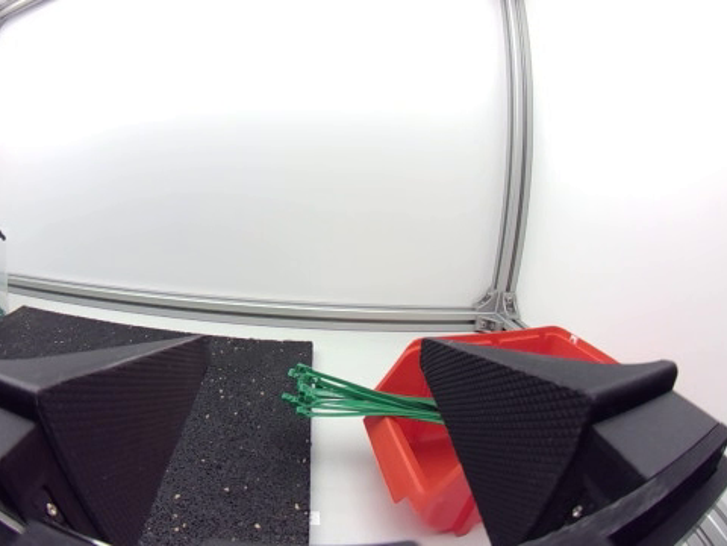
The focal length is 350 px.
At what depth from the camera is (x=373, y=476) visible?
286 millimetres

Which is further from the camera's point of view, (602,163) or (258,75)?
(258,75)

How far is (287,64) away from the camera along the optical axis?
1.720 feet

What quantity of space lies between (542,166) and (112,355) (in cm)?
65.3

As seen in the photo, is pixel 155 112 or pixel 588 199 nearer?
pixel 588 199

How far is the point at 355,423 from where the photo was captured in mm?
362

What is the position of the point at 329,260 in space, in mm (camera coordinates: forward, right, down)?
(632, -62, -24)

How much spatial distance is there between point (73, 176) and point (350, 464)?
739 mm

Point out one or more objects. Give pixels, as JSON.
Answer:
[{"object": "red box", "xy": [408, 425]}]

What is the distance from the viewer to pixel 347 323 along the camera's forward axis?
2.034 feet

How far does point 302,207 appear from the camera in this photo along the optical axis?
1.968ft

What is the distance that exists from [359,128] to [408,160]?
0.105 m

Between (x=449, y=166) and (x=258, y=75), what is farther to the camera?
(x=449, y=166)

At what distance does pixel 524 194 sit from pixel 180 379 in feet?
2.139

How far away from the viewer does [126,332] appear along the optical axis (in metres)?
0.449

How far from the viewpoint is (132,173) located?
21.04 inches

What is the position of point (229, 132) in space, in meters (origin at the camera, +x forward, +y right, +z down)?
(0.545, -0.235, -0.251)

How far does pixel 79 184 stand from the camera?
51.8 cm
